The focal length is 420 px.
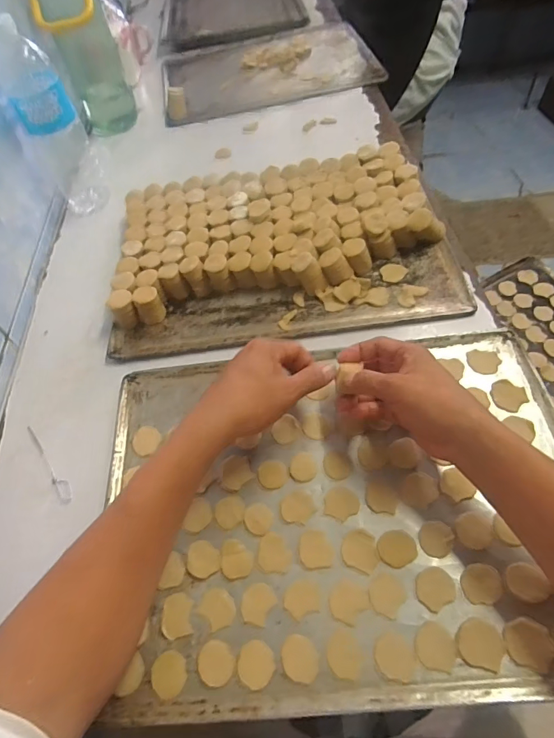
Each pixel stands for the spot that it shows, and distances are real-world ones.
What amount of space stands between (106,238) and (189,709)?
2.083 feet

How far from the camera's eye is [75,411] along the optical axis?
19.06 inches

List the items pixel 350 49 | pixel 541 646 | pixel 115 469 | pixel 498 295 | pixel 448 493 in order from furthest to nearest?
pixel 350 49
pixel 498 295
pixel 115 469
pixel 448 493
pixel 541 646

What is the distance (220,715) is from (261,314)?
1.323 ft

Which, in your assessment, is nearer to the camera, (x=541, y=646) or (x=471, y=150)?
(x=541, y=646)

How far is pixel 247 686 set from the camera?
322 millimetres

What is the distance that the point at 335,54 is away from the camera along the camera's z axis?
37.78 inches

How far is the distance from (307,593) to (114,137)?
94.9cm

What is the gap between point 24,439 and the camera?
471 mm

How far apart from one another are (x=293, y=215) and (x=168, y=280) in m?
0.192

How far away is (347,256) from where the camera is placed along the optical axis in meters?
0.533

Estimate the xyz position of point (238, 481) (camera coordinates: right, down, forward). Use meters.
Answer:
(-0.039, 0.113, 0.417)

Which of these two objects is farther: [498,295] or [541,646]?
[498,295]

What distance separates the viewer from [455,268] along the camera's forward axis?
54.9cm

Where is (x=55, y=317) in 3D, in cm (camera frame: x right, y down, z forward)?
(-31.2, -7.3, 58.4)

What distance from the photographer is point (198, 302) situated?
563 mm

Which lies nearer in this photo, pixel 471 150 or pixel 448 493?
pixel 448 493

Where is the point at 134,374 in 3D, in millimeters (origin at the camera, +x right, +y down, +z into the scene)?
(-172, 7, 499)

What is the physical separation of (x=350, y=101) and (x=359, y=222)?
43.2cm

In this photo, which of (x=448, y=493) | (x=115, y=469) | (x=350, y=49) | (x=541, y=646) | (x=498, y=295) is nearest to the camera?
(x=541, y=646)

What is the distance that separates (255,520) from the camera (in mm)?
394

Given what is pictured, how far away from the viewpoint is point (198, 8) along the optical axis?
1088mm

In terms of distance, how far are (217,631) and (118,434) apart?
22.4 centimetres
